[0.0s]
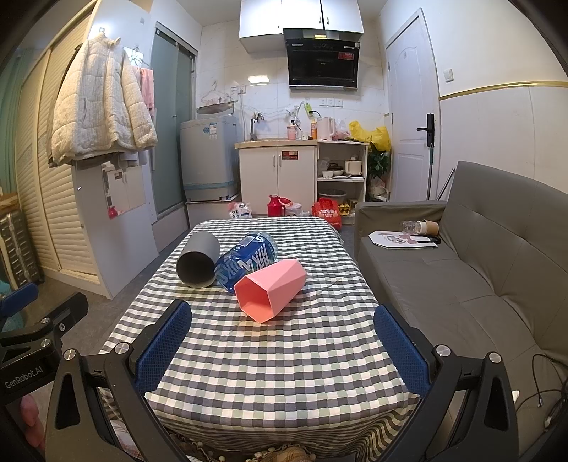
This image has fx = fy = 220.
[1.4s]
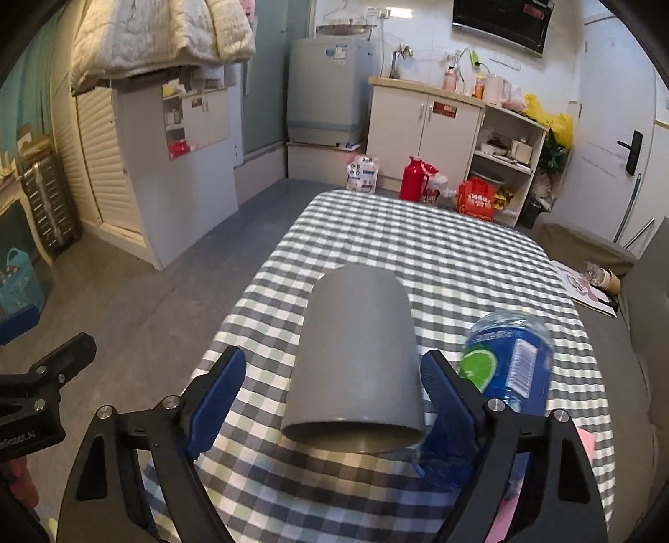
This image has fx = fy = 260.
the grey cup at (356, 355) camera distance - 109 mm.
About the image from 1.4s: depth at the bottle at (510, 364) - 107 mm.
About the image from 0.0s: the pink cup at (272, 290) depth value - 264 mm.
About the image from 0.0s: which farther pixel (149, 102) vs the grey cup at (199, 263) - Pixel (149, 102).
